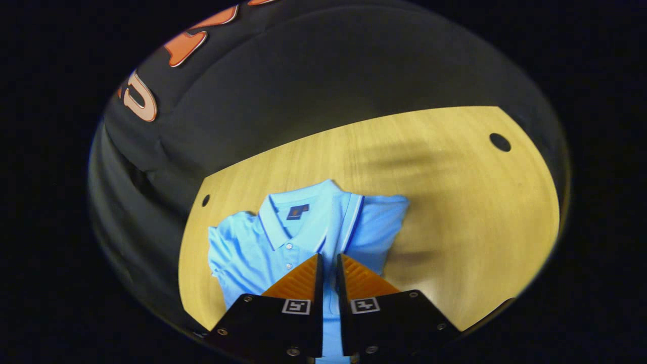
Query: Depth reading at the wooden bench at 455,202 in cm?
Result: roughly 16.4 cm
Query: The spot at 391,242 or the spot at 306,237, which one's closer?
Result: the spot at 391,242
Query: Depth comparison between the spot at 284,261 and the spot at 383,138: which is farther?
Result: the spot at 383,138
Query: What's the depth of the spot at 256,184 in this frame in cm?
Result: roughly 36.6 cm
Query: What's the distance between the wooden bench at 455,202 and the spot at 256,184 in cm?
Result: roughly 39.8 cm
